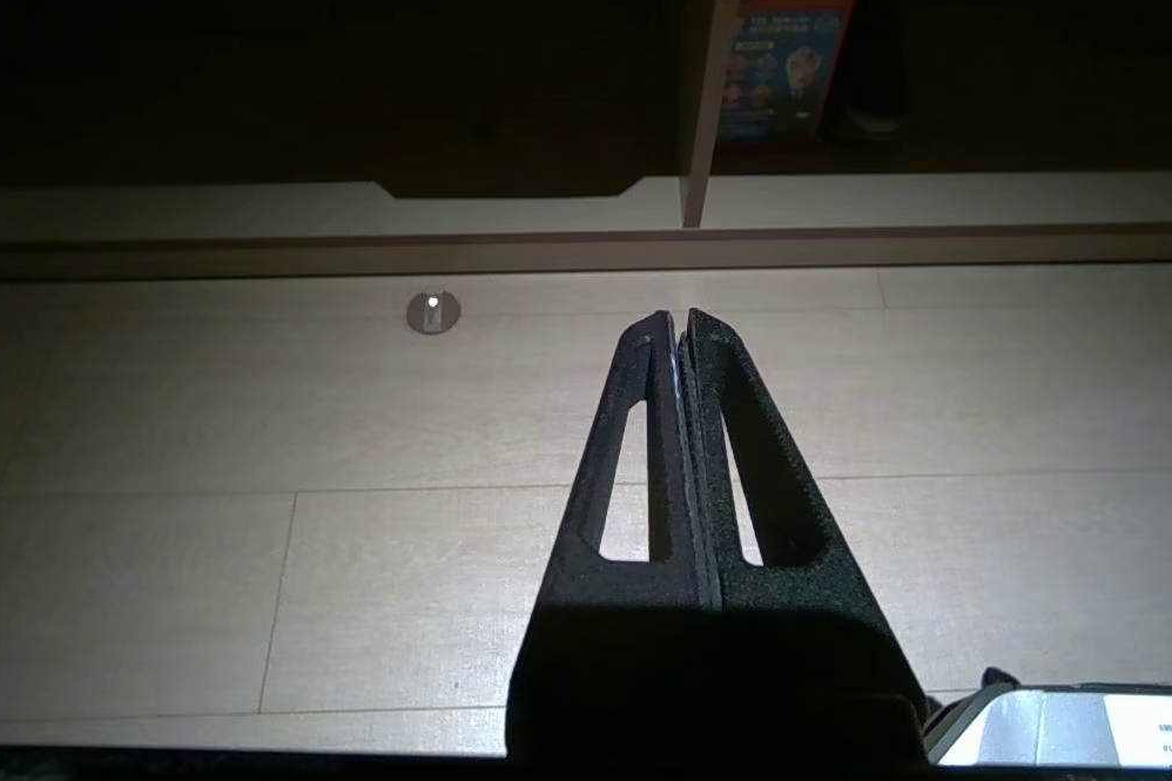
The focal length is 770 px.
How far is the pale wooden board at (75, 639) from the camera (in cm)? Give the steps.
Actual size ≈ 19.8 cm
Edges: (72, 502), (77, 717)
Size in pixels = √((77 - 72)² + (717 - 502)²) = 215 px
Depth = focal length × actual size / size in pixels = 770 × 19.8 / 215 = 70.9 cm
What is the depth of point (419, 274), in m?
0.857
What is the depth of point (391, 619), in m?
0.688
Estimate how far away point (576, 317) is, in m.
0.835
